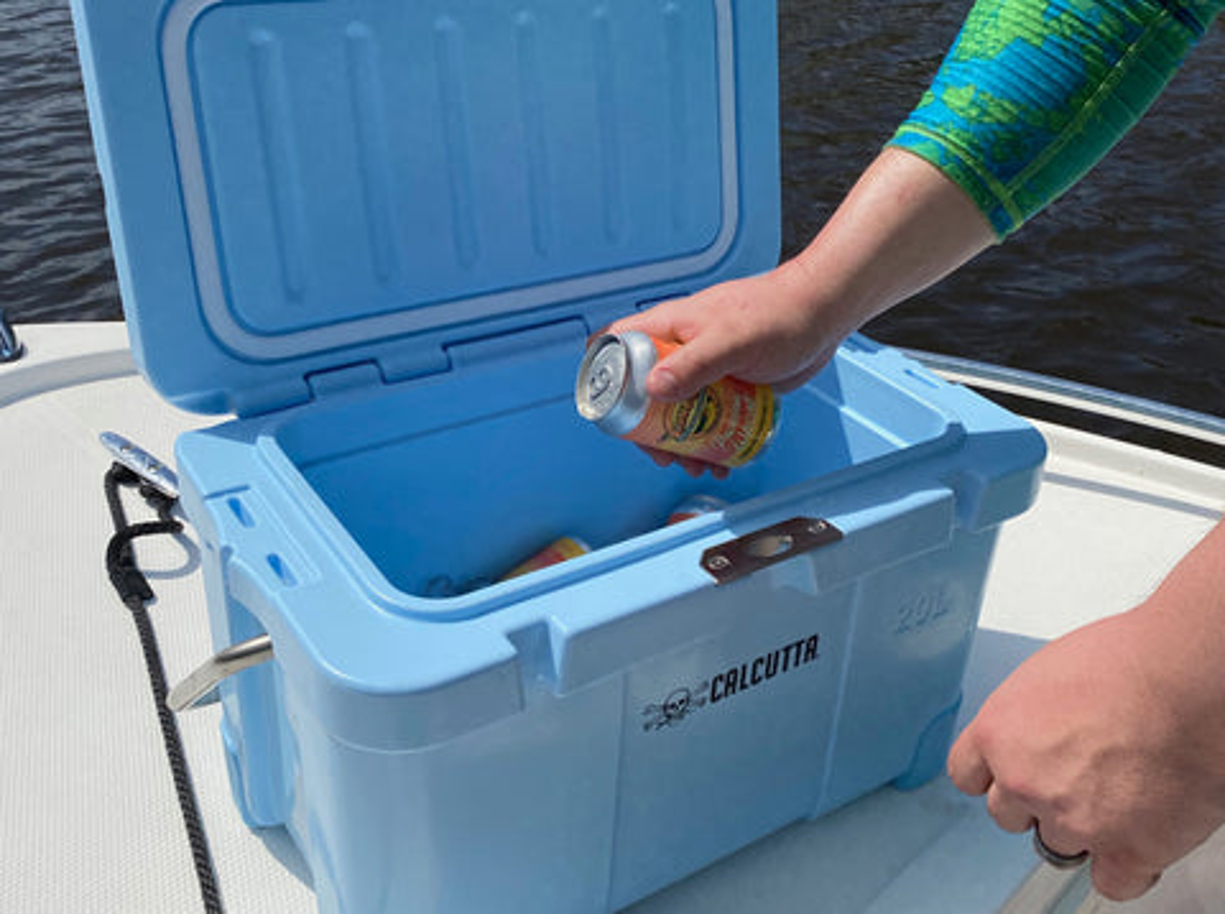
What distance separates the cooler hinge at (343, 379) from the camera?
around 1.137 metres

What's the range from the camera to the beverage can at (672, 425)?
around 1.052 metres

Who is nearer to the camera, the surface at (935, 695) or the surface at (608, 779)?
the surface at (608, 779)

